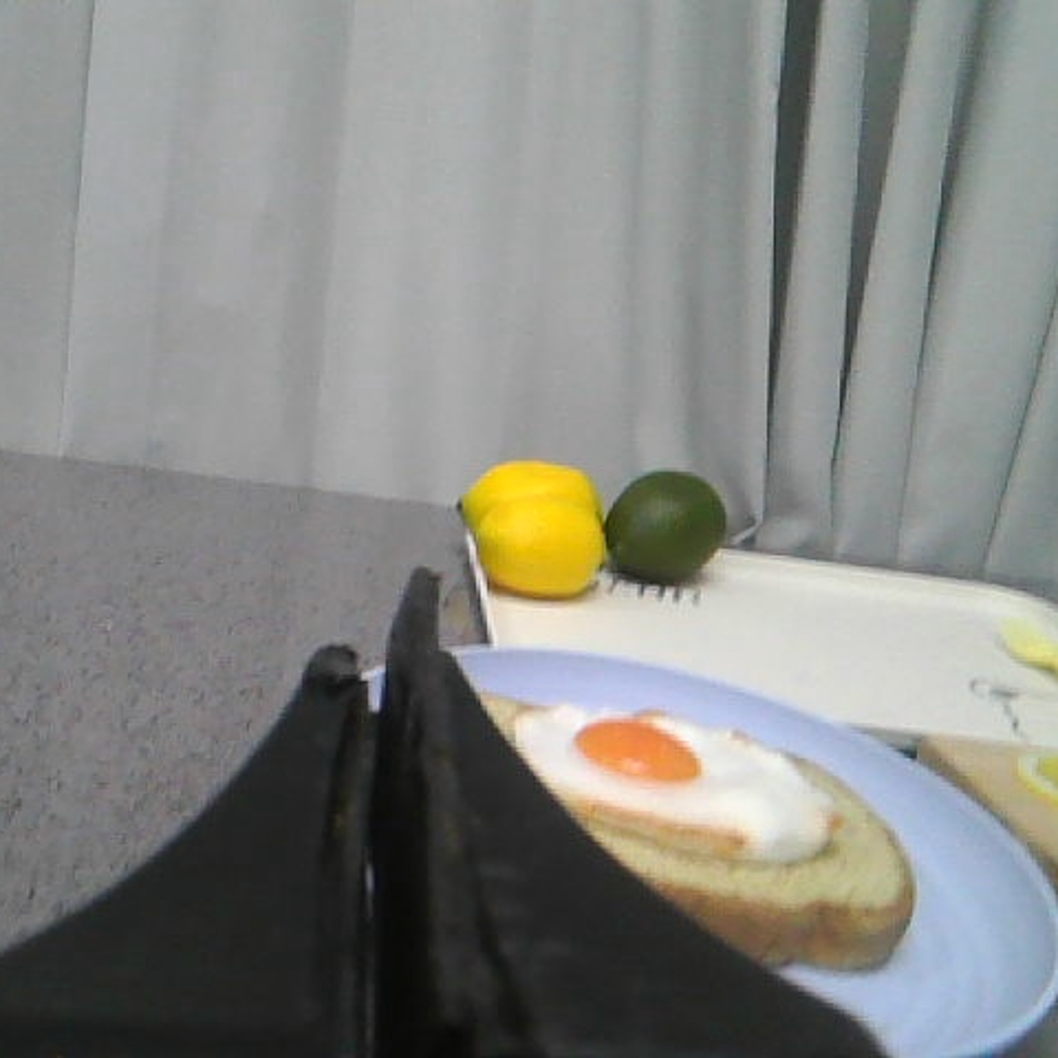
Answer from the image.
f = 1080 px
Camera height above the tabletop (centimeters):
19.1
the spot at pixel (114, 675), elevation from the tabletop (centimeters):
0.0
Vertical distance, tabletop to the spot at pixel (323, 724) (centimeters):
14.7
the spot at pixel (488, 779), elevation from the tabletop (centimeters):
15.0
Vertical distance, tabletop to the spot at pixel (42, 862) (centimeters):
0.0
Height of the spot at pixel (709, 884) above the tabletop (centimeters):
2.4
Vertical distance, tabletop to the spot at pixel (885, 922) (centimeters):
1.9
